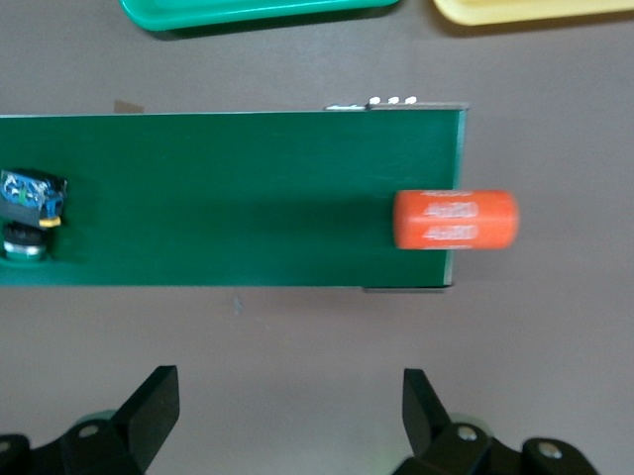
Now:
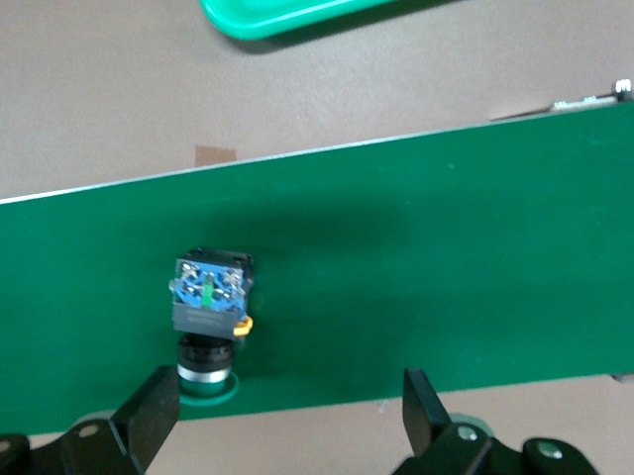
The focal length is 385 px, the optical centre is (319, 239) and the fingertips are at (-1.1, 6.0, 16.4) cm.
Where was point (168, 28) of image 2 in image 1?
[100, 10]
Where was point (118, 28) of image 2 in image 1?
[61, 3]
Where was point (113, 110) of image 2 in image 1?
[54, 63]
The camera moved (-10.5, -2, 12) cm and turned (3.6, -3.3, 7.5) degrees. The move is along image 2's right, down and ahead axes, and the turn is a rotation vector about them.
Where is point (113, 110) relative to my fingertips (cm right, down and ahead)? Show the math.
Match in image 1: (54, 63)
Lens distortion: small
Corrected for the turn = (54, 63) rotated by (-3.6, 3.3, -7.5) degrees = (73, 129)
Parallax in x = 73 - 113 = -40 px
Pixels from centre = 73 - 319 = -246 px
Depth = (focal length * move right - pixels from centre * move ahead) / parallax = (385 * (-10.5) - (-246) * 12) / (-40) = (-4042.5 - (-2952)) / (-40) = -1090.5 / (-40) = 27.3 cm
Right of the camera ≈ -14.8 cm
Down from the camera ≈ -9.2 cm
Offset = (right, down, depth) - fingertips = (-14.8, -9.2, 27.3) - (-1.1, 6.0, 16.4) = (-13.7, -15.2, 10.9) cm
Between the fingers? no
